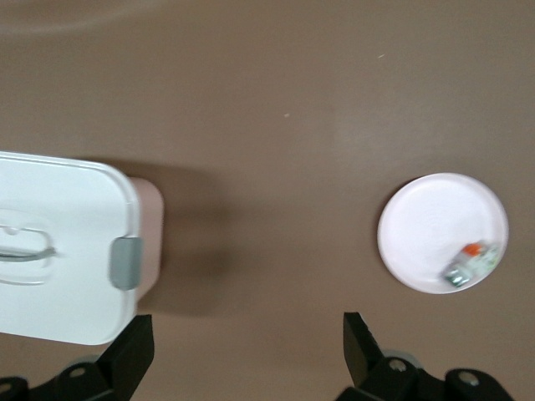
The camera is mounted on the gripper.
Q: nearest to the jaws — the box at (58, 251) or the pink plate at (441, 228)?
A) the pink plate
B) the box
A: B
